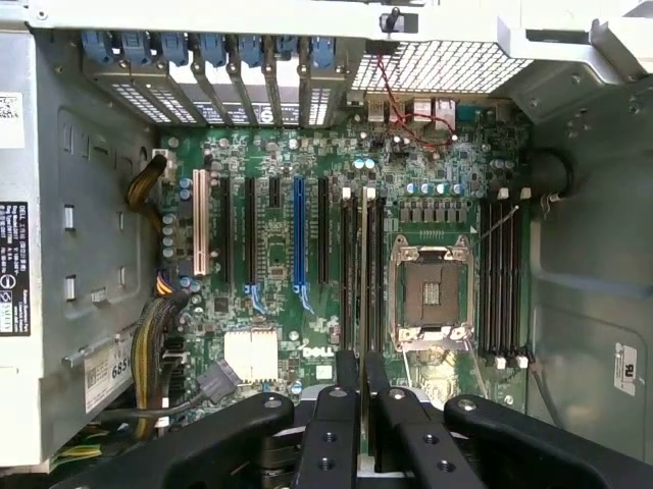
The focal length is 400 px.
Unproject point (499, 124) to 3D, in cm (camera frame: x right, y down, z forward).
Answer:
(15.5, -11.1, 35.6)

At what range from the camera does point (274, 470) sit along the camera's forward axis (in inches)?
3.85

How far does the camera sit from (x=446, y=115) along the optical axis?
0.327 metres

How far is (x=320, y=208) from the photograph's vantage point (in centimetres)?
34.6

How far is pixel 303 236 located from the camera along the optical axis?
13.58 inches

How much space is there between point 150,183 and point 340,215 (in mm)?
153

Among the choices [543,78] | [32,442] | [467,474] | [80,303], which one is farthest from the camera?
[543,78]

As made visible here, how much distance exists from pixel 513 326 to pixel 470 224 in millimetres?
101

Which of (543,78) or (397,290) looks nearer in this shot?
(543,78)

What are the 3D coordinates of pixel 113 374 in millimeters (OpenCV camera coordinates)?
(-146, 87, 275)

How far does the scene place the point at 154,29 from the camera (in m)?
0.188

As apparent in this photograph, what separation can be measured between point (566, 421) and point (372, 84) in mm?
308

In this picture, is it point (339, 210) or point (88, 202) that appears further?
point (339, 210)

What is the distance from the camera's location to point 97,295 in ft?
0.817

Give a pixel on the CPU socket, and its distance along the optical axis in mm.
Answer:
[433,296], 357 mm

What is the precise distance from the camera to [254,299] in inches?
13.08

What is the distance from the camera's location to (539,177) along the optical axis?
1.131ft

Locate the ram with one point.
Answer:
[363, 269]

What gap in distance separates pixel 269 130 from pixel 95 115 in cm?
13.8
